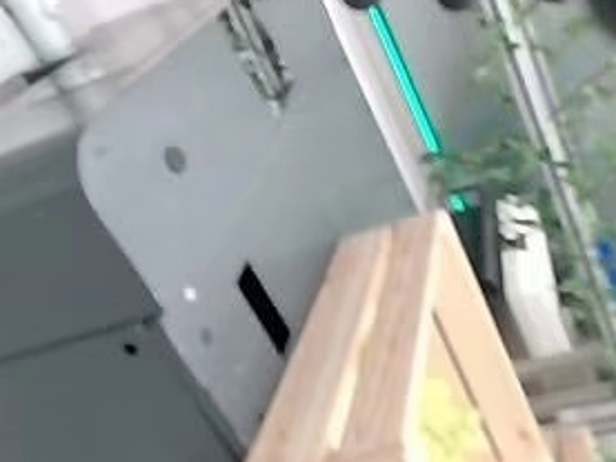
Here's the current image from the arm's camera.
The distance between the lens and point (130, 116) is 53 cm.
Point (114, 112) lies at roughly 51 cm from the camera.
From point (245, 374) to point (296, 334) it is 10 cm.
In this image, the depth of point (14, 227) is roughly 50 cm.
From where the picture was taken, point (143, 78) is about 56 cm away.
The offset in depth of point (296, 334) relative to point (245, 374) is 10 cm.
The z-distance from the camera to point (134, 329) is 52 cm.
